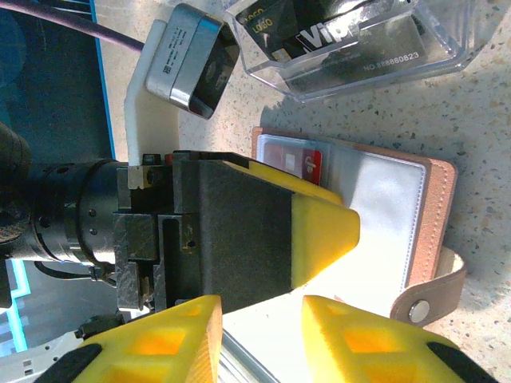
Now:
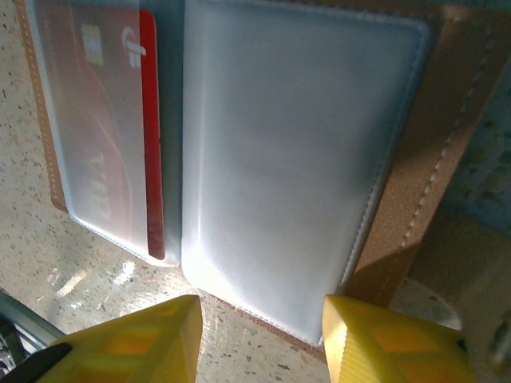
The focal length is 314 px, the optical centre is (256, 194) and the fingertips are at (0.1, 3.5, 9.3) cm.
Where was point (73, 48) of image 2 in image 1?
[280, 162]
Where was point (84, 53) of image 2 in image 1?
[285, 165]
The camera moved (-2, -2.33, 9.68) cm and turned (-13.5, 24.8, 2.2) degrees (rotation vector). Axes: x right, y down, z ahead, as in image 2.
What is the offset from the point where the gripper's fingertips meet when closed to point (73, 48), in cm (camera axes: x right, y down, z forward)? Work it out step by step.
Match in image 1: (280, 162)
Lens distortion: small
With the camera's turn undone = (280, 162) rotated by (13.5, -24.8, -2.2) degrees = (133, 80)
Shift in x = 133 - 73 = 60 px
Pixels from centre = 133 - 256 = -123 px
Depth = (focal length * move right - pixels from centre * move ahead) / shift = (314 * (-2) - (-123) * 9.68) / 60 = (-628 - (-1190.64)) / 60 = 562.64 / 60 = 9.4 cm
Right of the camera = (x - centre x) * depth / focal length = (73 - 256) * 9.4 / 314 = -5.5 cm
Down from the camera = (y - centre y) * depth / focal length = (48 - 194) * 9.4 / 314 = -4.4 cm
From the fingertips = (right, down, depth) - fingertips = (-5.5, -4.4, 9.4) - (0.1, 3.5, 9.3) = (-5.6, -7.9, 0.1) cm
Would the fingertips close on that exact spot? no
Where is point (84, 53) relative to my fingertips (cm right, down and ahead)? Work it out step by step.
Match in image 1: (285, 165)
Lens distortion: small
With the camera's turn undone = (285, 165) rotated by (13.5, -24.8, -2.2) degrees = (139, 83)
Shift in x = 139 - 84 = 55 px
Pixels from centre = 139 - 256 = -117 px
Depth = (focal length * move right - pixels from centre * move ahead) / shift = (314 * (-2) - (-117) * 9.68) / 55 = (-628 - (-1132.56)) / 55 = 504.56 / 55 = 9.2 cm
Right of the camera = (x - centre x) * depth / focal length = (84 - 256) * 9.2 / 314 = -5.0 cm
Down from the camera = (y - centre y) * depth / focal length = (53 - 194) * 9.2 / 314 = -4.1 cm
From the fingertips = (right, down, depth) - fingertips = (-5.0, -4.1, 9.2) - (0.1, 3.5, 9.3) = (-5.1, -7.6, -0.1) cm
Would the fingertips close on that exact spot? no
